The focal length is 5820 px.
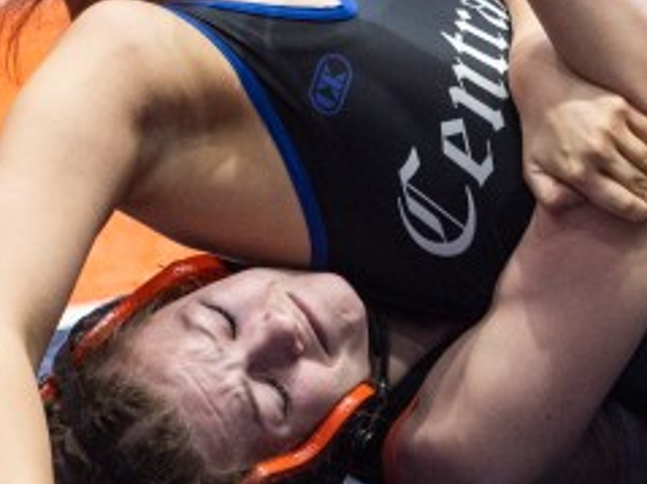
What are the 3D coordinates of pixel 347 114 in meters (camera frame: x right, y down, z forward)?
(0.02, -0.11, 5.22)

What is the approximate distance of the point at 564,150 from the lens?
514 cm

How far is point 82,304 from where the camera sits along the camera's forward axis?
22.6ft

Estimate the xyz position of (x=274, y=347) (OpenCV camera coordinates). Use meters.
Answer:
(-0.04, 0.09, 5.04)

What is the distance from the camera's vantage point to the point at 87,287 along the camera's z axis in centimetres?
701

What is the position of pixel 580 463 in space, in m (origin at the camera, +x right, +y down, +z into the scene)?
(0.24, 0.20, 5.34)

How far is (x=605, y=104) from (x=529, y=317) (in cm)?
20

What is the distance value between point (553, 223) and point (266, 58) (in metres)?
0.30

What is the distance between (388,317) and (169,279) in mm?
283

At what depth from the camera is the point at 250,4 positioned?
207 inches

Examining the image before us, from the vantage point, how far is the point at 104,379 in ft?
16.4

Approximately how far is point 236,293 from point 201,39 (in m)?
0.24

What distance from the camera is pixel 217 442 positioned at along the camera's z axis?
16.3ft

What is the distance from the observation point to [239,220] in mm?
5187

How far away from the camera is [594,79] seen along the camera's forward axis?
17.1 ft

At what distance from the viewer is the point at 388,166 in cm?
523

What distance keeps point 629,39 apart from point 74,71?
52 centimetres

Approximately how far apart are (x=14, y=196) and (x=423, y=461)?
567 mm
